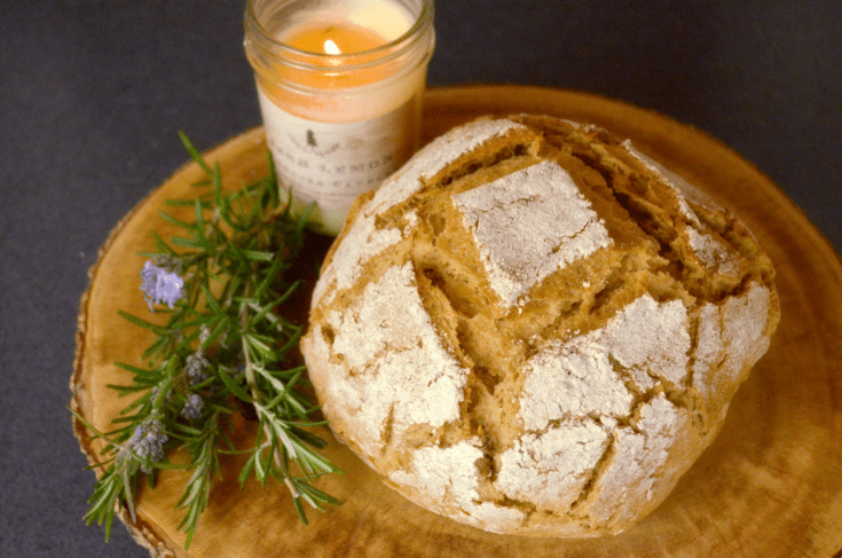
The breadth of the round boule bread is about 17.0cm.
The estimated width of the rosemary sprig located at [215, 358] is 7.4cm.
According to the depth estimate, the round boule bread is 39.0cm from the camera.
